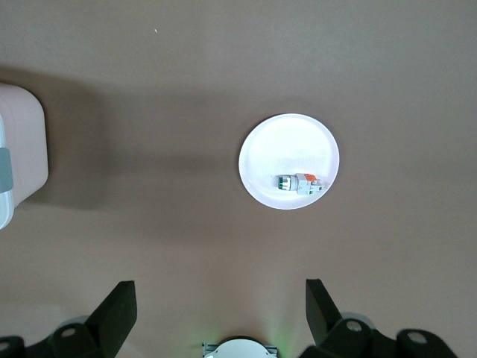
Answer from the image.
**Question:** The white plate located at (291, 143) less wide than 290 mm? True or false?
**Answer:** true

